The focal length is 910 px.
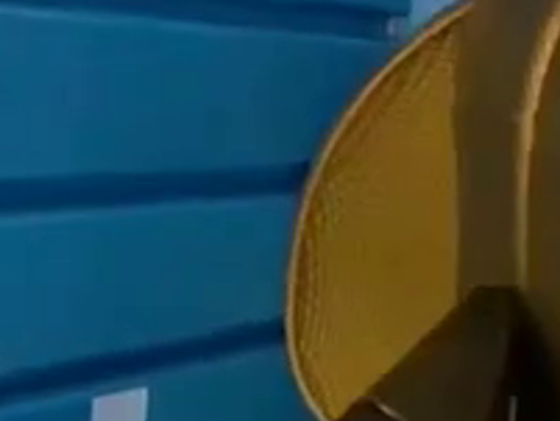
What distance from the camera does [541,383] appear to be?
8.9cm

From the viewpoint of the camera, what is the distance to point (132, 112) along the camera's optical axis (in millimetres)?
141

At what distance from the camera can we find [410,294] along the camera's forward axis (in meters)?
0.134

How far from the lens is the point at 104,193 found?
14.2cm

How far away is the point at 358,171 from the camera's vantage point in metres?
0.138

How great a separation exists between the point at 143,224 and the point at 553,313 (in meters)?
0.076

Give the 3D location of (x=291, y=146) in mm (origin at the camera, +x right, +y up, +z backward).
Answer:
(3, 11, -159)

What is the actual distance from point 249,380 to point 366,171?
49mm

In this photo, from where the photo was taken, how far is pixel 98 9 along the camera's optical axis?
5.30 inches

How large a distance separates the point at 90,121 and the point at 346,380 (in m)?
0.054

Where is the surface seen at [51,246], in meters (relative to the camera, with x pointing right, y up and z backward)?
(-0.031, -0.005, -0.139)

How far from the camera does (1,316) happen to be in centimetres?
13.7

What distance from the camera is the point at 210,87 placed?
0.147m

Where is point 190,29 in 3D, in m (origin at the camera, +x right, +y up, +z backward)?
(-0.013, 0.028, -0.143)

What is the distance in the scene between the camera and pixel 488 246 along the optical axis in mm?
108

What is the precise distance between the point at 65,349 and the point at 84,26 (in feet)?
0.156
